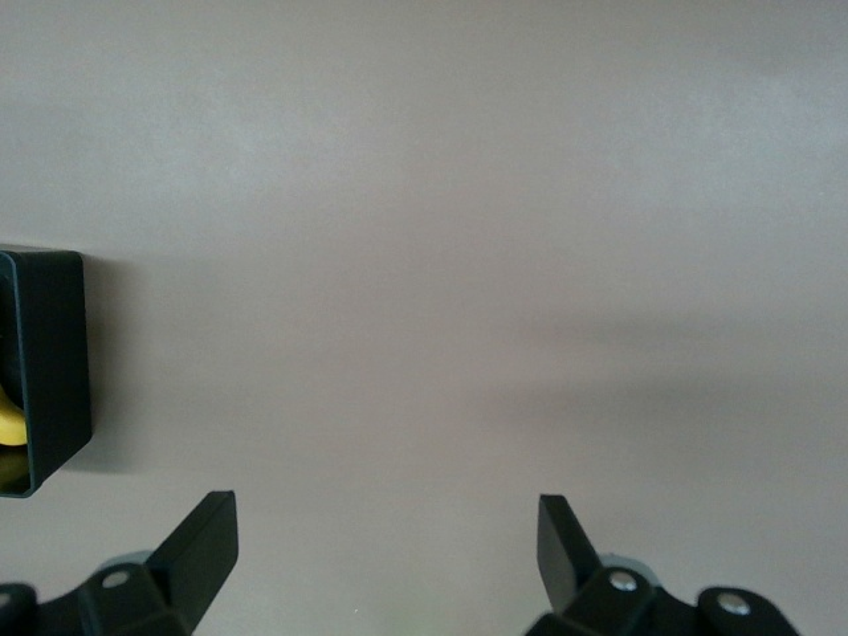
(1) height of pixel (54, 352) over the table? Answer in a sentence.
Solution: Its height is 58 mm.
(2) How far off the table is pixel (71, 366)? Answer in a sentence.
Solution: It's 32 mm up.
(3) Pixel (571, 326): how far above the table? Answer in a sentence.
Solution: It's 0 mm up.
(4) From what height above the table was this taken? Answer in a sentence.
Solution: It's 539 mm up.
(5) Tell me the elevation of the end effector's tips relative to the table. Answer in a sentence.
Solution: The tips are 390 mm up.
